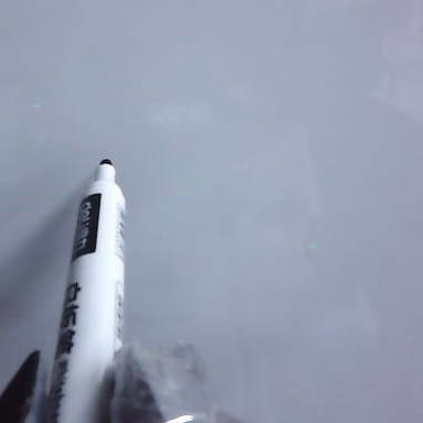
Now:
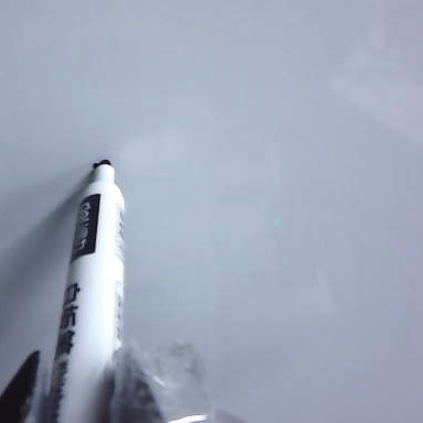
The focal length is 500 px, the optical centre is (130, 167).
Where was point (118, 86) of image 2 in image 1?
[152, 221]
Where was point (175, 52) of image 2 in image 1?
[196, 195]
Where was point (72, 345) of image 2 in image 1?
on the gripper
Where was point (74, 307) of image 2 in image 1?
on the gripper
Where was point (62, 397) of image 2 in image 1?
on the gripper
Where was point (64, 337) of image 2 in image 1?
on the gripper
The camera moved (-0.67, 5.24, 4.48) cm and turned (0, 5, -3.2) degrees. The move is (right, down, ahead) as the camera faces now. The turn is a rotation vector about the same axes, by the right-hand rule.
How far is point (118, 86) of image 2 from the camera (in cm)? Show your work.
Same point in image 1: (152, 221)
Lens distortion: small
Corrected for the turn = (152, 221) rotated by (0, -5, 3.2) degrees = (105, 221)
Parallax in y = 221 - 86 = 135 px
Pixels from centre = 221 - 167 = 54 px
Depth = (focal length × move down - pixels from centre × move ahead) / parallax = (500 × 5.24 - 54 × 4.48) / 135 = (2620 - 241.92) / 135 = 2378.08 / 135 = 17.6 cm
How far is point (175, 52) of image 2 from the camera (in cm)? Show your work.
Same point in image 1: (196, 195)
Lens distortion: small
Corrected for the turn = (196, 195) rotated by (0, -5, 3.2) degrees = (150, 197)
Parallax in y = 197 - 52 = 145 px
Pixels from centre = 197 - 167 = 30 px
Depth = (focal length × move down - pixels from centre × move ahead) / parallax = (500 × 5.24 - 30 × 4.48) / 145 = (2620 - 134.4) / 145 = 2485.6 / 145 = 17.1 cm
